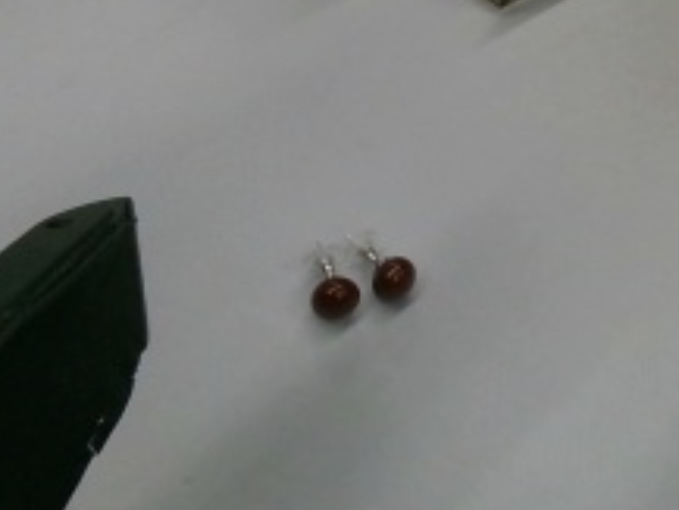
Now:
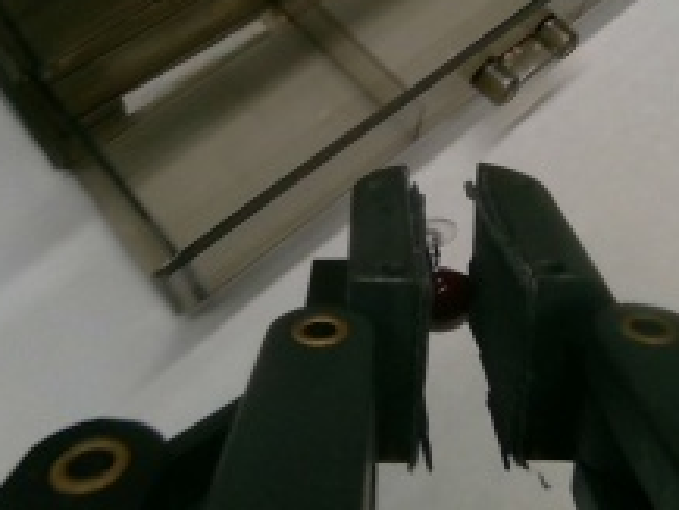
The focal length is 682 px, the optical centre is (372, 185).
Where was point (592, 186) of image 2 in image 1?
out of view
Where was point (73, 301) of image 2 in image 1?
[420, 0]
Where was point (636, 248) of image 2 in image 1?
out of view
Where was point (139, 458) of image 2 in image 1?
on the gripper
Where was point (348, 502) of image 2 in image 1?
on the gripper
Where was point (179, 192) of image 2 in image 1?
out of view
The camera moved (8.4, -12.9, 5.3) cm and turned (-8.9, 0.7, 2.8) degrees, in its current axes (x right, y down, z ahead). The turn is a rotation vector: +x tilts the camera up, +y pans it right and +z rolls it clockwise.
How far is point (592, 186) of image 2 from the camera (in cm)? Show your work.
Match in image 1: out of view, so can't triangulate
Estimated depth ≈ 19.5 cm
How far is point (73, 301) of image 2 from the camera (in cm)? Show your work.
Match in image 1: (420, 0)
Lens distortion: small
Corrected for the turn = (420, 0) rotated by (8.9, -0.7, -2.8) degrees = (402, -122)
Disparity in y = -122 − 301 = -423 px
Pixels from centre = -122 − 185 = -307 px
Depth = (focal length × move down − pixels from centre × move ahead) / disparity = (682 × (-12.9) − (-307) × 5.3) / (-423) = (-8797.8 − (-1627.1)) / (-423) = -7170.7 / (-423) = 17.0 cm
